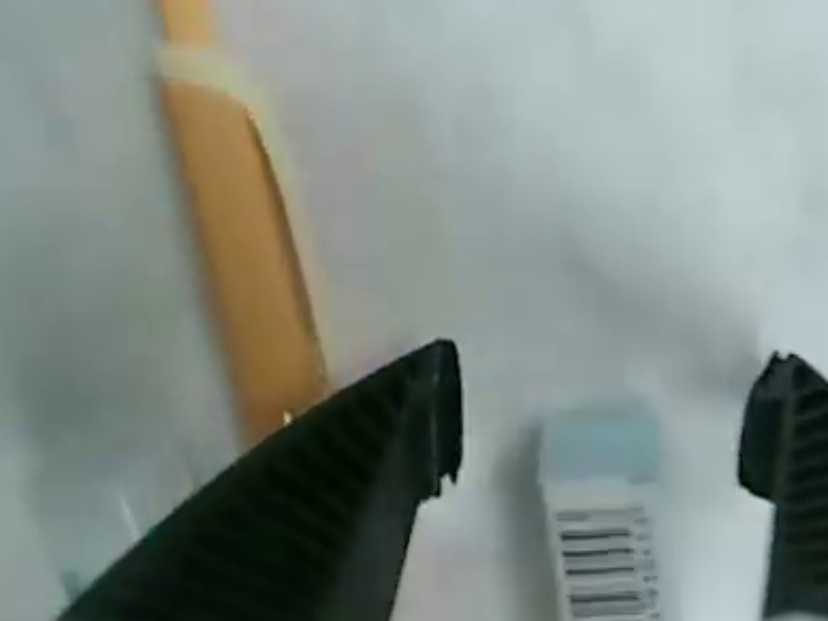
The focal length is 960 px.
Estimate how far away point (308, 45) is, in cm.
12.1
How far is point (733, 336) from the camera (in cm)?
13.1
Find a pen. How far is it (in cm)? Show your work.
Position in the image: (244, 240)
Endpoints: (183, 200), (289, 175)
Size in pixels = √((289 - 183)² + (200 - 175)²) = 109 px
Actual size ≈ 1.5 cm
Depth = focal length × actual size / size in pixels = 960 × 1.5 / 109 = 13.2 cm
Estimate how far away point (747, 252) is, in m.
0.127
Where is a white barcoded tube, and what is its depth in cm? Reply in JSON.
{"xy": [600, 558], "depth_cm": 14.0}
